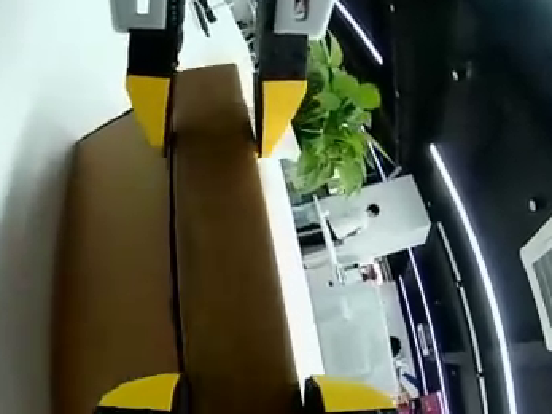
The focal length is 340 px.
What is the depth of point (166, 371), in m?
0.125
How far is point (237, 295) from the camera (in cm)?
12.3
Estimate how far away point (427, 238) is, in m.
4.949
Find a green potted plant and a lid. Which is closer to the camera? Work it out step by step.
Green potted plant: pixel (338, 126), depth: about 67.0 cm
Lid: pixel (233, 301), depth: about 12.3 cm
Depths: 12.3 < 67.0
Answer: lid
